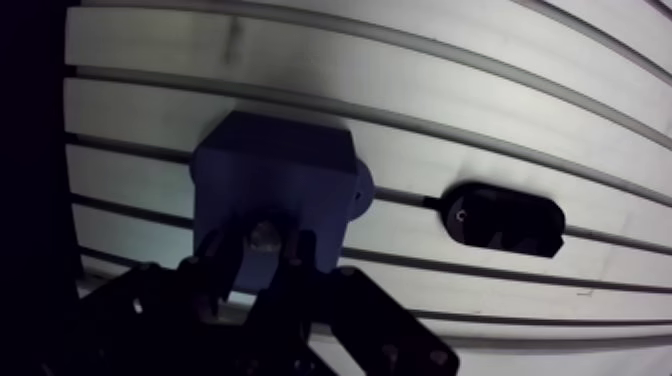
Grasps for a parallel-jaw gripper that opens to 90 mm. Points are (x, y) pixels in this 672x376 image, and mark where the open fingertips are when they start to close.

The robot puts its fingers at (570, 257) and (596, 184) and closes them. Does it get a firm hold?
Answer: No

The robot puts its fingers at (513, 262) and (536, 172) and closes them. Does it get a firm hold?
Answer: Yes

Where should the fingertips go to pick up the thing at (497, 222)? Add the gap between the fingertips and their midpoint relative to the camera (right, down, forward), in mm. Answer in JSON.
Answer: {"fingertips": [[503, 258], [527, 178]], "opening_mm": 66, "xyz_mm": [132, 16, 252]}

